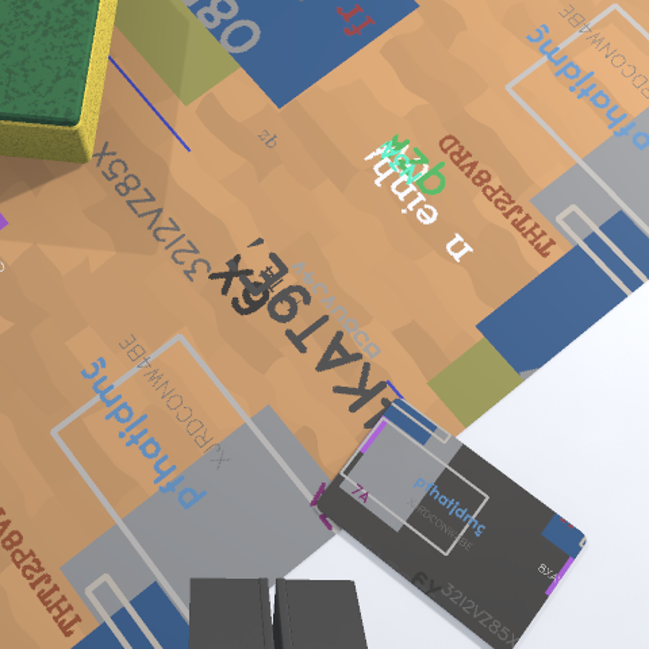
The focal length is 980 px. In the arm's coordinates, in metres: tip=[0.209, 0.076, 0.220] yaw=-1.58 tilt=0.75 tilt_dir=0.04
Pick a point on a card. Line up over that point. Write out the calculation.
Card: pixel (452, 525)
Where the gripper would land if lowered straight down: (245, 609)
Offset right in the picture: about 0.076 m
Offset up in the picture: about 0.032 m
Picture right, in the arm's axes = (cos(yaw), sin(yaw)) = (cos(-1.58), sin(-1.58)) = (-0.009, -1.000)
Picture up, in the arm's axes = (-sin(yaw), cos(yaw)) = (1.000, -0.009)
Move = offset right * picture right + offset up * picture up = 0.076 * (-0.009, -1.000) + 0.032 * (1.000, -0.009) = (0.031, -0.076) m
Goal = tip + move = (0.209, 0.076) + (0.031, -0.076) = (0.240, 0.000) m
Distance to move = sqrt(0.031^2 + (-0.076)^2) = 0.082 m
Already lined up (within 0.02 m)? 0.082 >= 0.02, so no
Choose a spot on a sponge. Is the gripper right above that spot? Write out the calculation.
Sponge: pixel (11, 76)
Where the gripper would land if lowered straight down: (245, 609)
Offset right in the picture: about -0.092 m
Offset up in the picture: about 0.196 m
Picture right, in the arm's axes = (cos(yaw), sin(yaw)) = (cos(-1.58), sin(-1.58)) = (-0.009, -1.000)
Picture up, in the arm's axes = (-sin(yaw), cos(yaw)) = (1.000, -0.009)
Move = offset right * picture right + offset up * picture up = -0.092 * (-0.009, -1.000) + 0.196 * (1.000, -0.009) = (0.197, 0.090) m
Goal = tip + move = (0.209, 0.076) + (0.197, 0.090) = (0.406, 0.166) m
Distance to move = sqrt(0.197^2 + 0.090^2) = 0.217 m
Lined up (within 0.02 m)? 0.217 >= 0.02, so no
